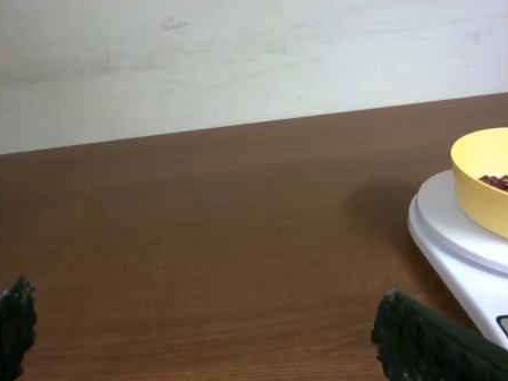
* **depth to the scale at pixel <507, 278>:** 26.2 cm
* **the scale at pixel <507, 278> side relative to gripper (left/right):** Right
